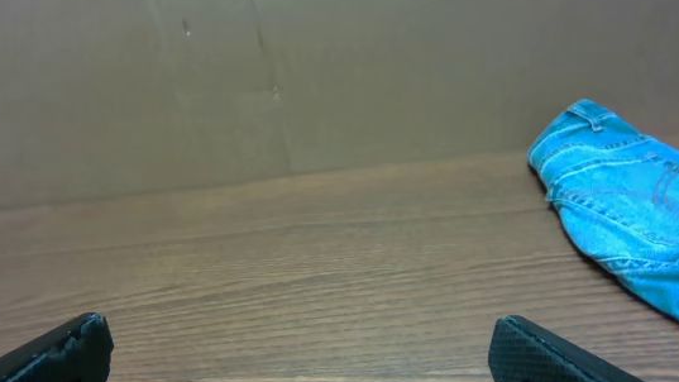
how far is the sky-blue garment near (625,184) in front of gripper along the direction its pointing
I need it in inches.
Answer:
11.7 inches more.
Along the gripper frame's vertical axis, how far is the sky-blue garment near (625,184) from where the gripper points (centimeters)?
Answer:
The gripper should go 9.3 centimeters down.
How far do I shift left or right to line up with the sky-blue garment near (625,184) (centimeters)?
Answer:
It's 32.0 centimeters to the right.
